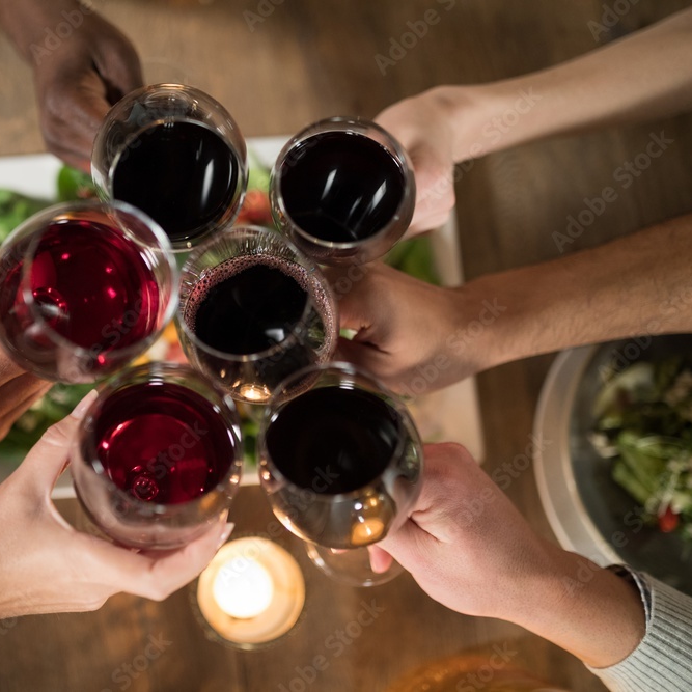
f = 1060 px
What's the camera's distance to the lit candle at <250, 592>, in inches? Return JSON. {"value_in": 24.1}
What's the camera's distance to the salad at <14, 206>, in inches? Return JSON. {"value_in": 25.8}
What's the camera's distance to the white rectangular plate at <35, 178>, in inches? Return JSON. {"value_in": 26.2}
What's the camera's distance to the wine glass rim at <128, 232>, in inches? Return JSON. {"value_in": 19.2}
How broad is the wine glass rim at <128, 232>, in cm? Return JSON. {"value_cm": 6.8}
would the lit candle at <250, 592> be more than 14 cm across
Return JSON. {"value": false}
